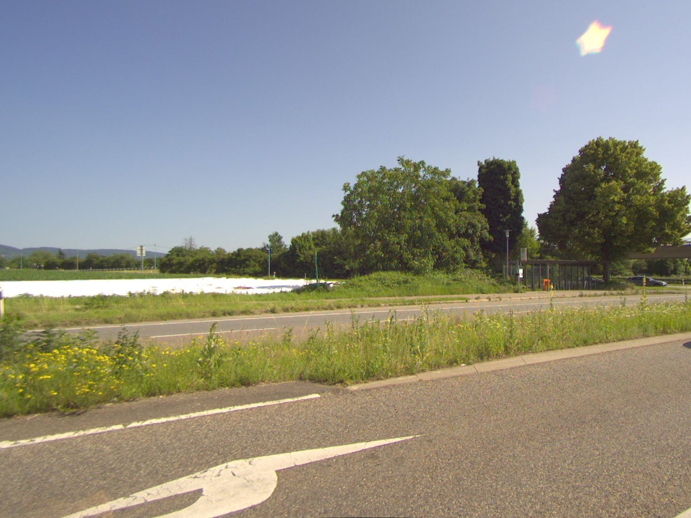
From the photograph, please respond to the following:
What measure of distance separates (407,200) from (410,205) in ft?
13.0

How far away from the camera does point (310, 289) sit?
25.0m

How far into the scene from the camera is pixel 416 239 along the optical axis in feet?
107

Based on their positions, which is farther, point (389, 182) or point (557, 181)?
point (557, 181)

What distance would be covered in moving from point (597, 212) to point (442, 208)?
16.5 meters

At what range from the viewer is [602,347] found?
7320 millimetres

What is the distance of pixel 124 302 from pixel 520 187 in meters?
37.2

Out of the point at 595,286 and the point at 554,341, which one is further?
the point at 595,286

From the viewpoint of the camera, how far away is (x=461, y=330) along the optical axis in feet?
23.5

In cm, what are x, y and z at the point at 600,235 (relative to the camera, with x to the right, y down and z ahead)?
(2310, -208, 3712)

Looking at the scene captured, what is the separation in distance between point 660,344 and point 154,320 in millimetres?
12958

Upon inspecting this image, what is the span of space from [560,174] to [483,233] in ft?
40.8

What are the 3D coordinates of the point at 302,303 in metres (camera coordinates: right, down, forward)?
(-1.86, 1.86, 18.65)

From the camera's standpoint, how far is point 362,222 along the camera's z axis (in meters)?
34.7

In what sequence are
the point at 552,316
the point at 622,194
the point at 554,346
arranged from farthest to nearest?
the point at 622,194 → the point at 552,316 → the point at 554,346

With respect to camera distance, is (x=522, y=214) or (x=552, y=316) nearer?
(x=552, y=316)

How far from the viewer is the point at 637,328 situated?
8.53 meters

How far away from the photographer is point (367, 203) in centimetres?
3220

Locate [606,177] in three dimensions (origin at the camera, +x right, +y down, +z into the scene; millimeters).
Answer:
(24442, -7319, 38512)

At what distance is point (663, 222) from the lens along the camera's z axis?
36.6m

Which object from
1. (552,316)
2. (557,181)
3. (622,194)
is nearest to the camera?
(552,316)

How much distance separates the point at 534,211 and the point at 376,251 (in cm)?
2126

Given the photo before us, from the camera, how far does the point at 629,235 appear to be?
4054 centimetres
